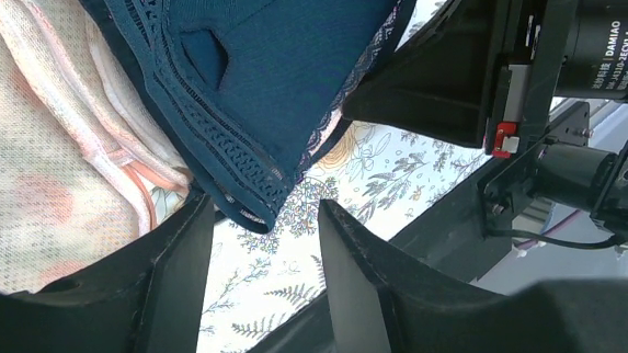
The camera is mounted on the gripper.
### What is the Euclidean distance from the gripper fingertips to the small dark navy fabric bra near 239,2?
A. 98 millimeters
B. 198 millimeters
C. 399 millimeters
A

